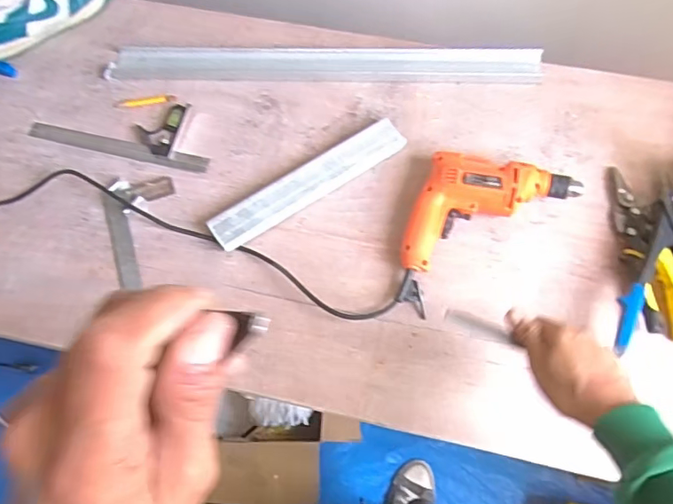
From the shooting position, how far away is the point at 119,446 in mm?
166

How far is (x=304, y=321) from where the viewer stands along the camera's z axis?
70.1 centimetres

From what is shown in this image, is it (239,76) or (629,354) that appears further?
(239,76)

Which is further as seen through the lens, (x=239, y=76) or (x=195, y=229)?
(x=239, y=76)

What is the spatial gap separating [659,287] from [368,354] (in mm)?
404

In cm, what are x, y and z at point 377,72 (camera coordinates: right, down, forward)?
(6.4, -28.3, 80.9)

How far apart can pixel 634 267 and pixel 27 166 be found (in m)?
0.894

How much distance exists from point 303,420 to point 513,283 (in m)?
0.645

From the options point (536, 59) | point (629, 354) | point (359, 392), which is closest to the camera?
point (359, 392)

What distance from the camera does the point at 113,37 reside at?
87.8cm

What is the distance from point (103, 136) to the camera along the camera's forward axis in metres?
0.802

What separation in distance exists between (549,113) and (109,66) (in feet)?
2.303

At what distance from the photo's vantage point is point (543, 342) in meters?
0.514

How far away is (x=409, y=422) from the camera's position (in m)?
0.670

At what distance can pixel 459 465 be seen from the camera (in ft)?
4.193

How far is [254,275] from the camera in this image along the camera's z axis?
72.3 cm

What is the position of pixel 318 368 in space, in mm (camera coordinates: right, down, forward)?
(-24, 156, 682)

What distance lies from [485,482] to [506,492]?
0.053 meters

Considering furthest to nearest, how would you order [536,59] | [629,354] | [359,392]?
[536,59], [629,354], [359,392]

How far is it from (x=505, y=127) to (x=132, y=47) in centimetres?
61.2

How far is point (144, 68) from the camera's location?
0.825 m

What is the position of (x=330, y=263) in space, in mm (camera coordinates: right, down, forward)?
(-9, 17, 723)

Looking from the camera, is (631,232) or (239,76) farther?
(239,76)
